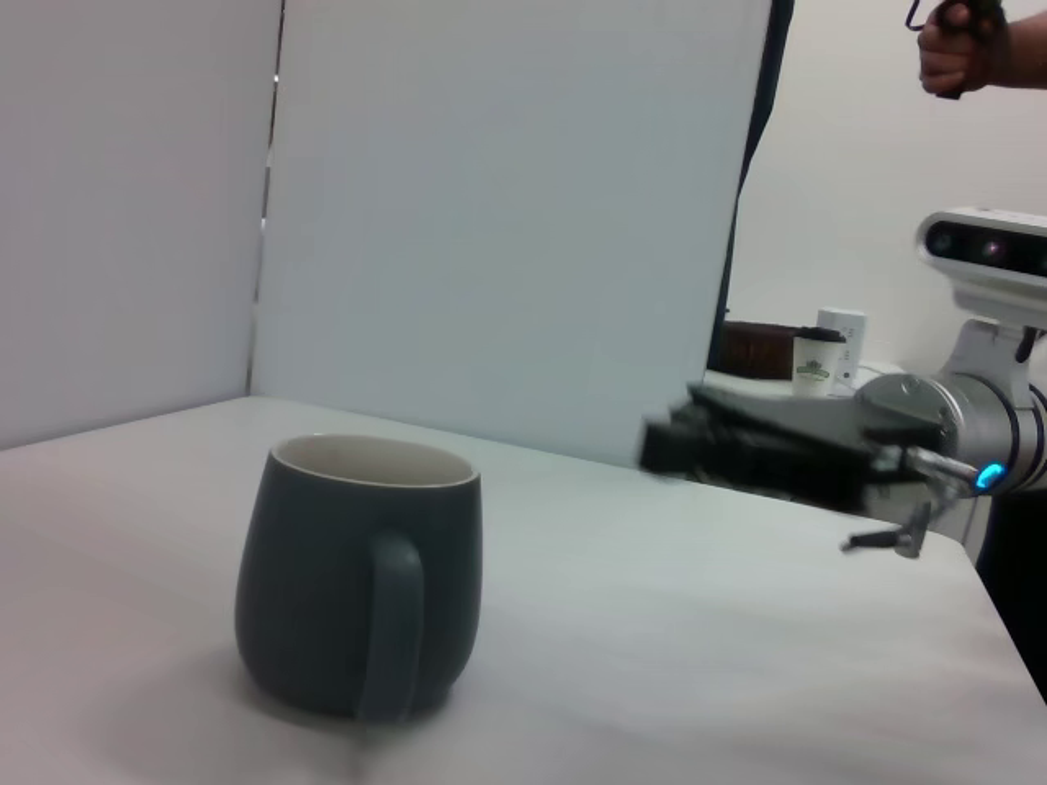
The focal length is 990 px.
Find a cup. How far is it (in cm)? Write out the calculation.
Pixel: (357, 592)
Edges: (243, 560), (479, 596)
Span in pixels = sqrt((479 - 243)**2 + (596 - 560)**2) = 239 px
True span ~ 9.9 cm
Distance from the camera = focal length * true span / span in pixels = 990 * 9.9 / 239 = 41.0 cm
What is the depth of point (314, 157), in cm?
92.9
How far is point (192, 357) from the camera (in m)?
0.867
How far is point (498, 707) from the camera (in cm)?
42.8
